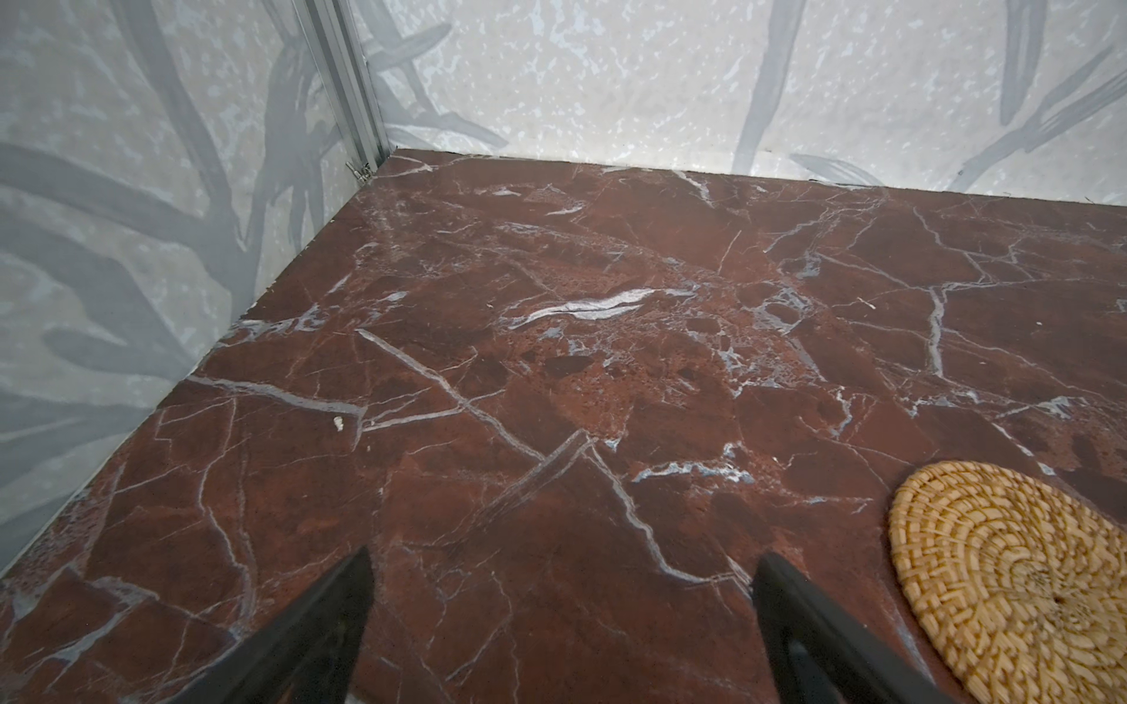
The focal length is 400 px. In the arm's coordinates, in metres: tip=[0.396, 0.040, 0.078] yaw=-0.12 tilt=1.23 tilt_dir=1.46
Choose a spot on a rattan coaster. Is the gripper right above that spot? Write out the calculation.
Rattan coaster: pixel (1007, 558)
Going straight down, the gripper lands at: (560, 640)
Offset right in the image ≈ 0.179 m
Offset up in the image ≈ 0.023 m
Image right, in the arm's axes = (cos(yaw), sin(yaw)) = (cos(-0.12), sin(-0.12)) = (0.993, -0.120)
Image up, in the arm's axes = (-sin(yaw), cos(yaw)) = (0.120, 0.993)
Move = offset right × image right + offset up × image up = 0.179 × (0.993, -0.120) + 0.023 × (0.120, 0.993) = (0.181, 0.001) m
New position = tip + move = (0.396, 0.040) + (0.181, 0.001) = (0.577, 0.041) m
Length of the move = √(0.181² + 0.001²) = 0.181 m
Lined up (within 0.02 m)? 0.181 ≥ 0.02, so no
